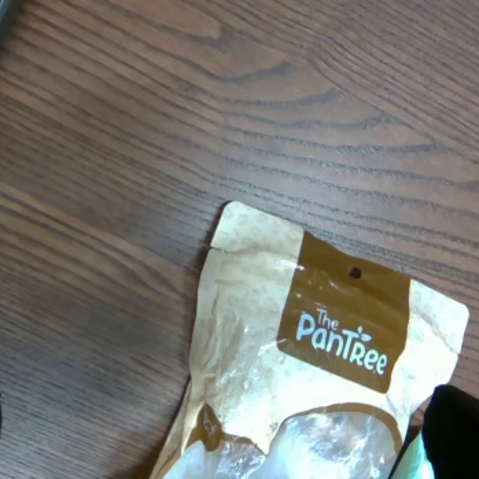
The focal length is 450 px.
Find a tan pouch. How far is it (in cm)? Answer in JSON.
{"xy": [328, 338], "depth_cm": 21.6}
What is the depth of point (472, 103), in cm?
24.4
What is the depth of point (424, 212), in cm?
24.7
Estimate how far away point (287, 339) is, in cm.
21.1
